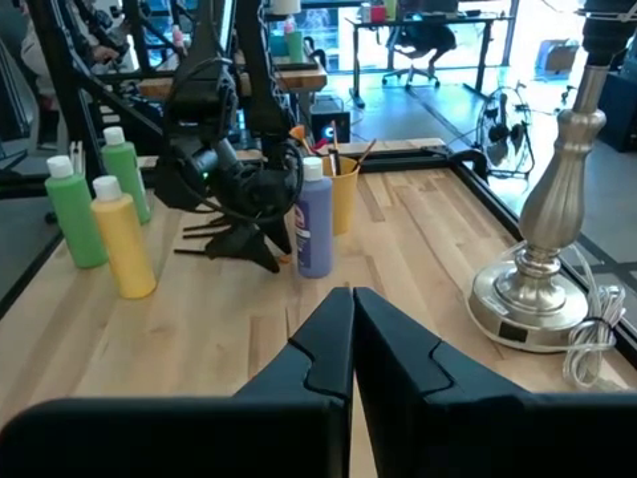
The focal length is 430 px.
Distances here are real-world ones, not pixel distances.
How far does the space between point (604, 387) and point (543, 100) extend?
12.917ft

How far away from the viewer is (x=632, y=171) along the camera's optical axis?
2.82 m

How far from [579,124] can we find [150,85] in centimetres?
160.3

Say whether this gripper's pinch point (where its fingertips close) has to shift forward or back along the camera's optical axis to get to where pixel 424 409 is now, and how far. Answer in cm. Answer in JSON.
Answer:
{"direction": "back", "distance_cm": 5.1}

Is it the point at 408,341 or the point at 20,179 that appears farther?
the point at 20,179

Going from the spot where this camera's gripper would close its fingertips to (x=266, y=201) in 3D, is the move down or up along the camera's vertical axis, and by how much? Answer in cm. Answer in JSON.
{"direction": "up", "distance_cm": 6.8}

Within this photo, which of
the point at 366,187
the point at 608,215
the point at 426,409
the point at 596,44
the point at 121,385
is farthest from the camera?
the point at 608,215

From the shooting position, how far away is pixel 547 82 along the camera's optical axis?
163.36 inches

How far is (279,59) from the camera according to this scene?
1.82 m

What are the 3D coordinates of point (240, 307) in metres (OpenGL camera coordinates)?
(-0.099, -0.087, -0.552)

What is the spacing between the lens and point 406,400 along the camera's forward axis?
0.214ft

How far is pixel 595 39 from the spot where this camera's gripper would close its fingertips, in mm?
375

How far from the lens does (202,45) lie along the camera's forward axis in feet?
1.72

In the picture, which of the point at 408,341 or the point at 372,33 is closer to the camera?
the point at 408,341

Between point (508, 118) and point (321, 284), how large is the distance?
2489 mm

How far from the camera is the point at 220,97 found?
0.50m

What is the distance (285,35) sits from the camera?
1894 mm

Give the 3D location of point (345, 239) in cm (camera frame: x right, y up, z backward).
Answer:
(4.2, -0.1, -67.9)

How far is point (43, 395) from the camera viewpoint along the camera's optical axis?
0.44 metres

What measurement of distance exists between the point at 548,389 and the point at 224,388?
32.5cm

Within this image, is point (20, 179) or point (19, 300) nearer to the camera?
point (19, 300)

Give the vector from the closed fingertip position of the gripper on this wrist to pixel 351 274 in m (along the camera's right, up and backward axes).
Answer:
(0.034, -0.031, -0.494)

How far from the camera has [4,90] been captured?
3.51 metres

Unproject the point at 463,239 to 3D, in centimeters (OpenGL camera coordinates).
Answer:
(22.4, -0.1, -66.8)

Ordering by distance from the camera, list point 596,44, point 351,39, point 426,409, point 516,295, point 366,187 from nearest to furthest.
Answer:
point 426,409, point 596,44, point 516,295, point 366,187, point 351,39

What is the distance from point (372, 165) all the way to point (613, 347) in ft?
1.83

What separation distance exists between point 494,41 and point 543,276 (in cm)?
441.9
